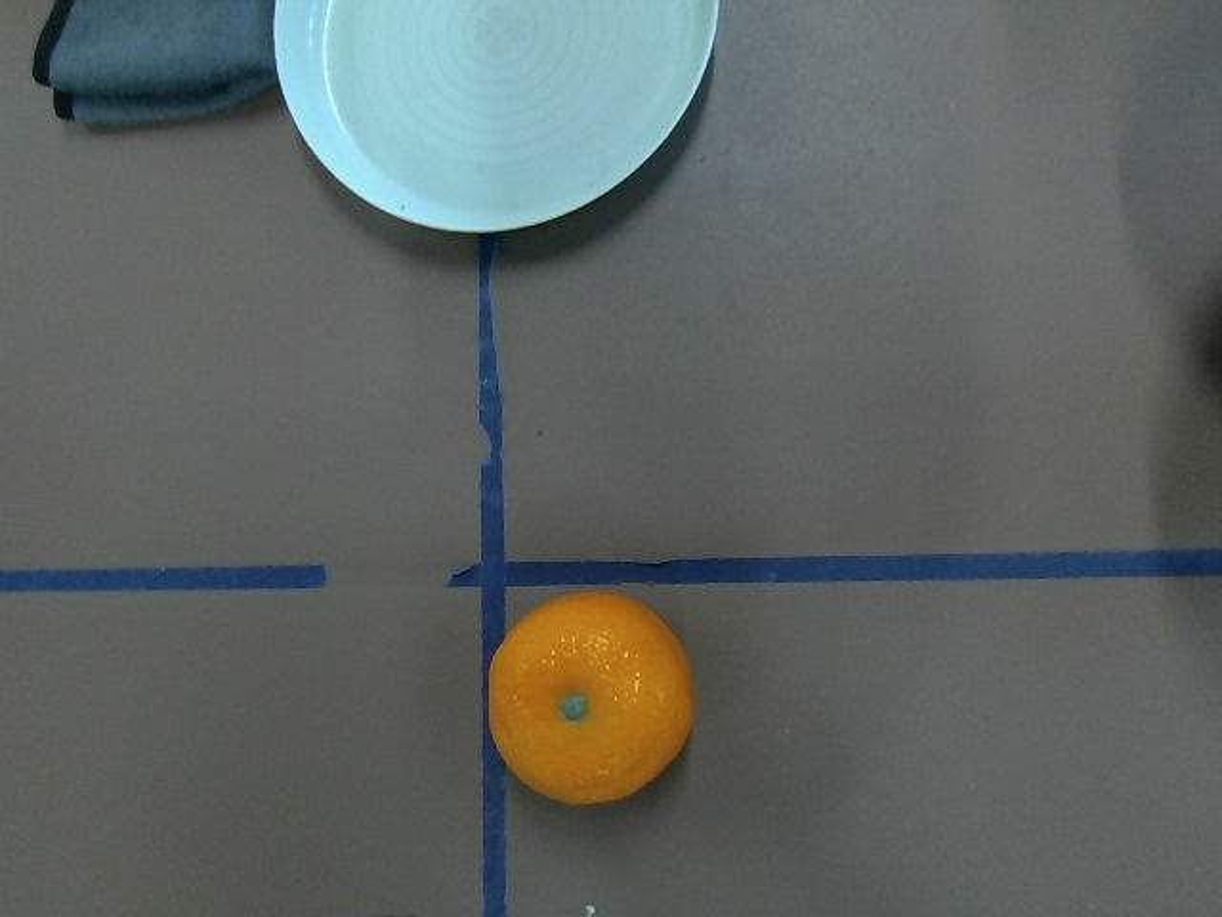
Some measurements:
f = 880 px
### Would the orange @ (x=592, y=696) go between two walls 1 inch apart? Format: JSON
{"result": false}

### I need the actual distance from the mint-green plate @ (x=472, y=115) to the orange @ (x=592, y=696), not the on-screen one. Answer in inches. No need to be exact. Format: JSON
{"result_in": 10}

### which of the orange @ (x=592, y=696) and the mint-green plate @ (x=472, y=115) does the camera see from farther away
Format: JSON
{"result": "mint-green plate"}

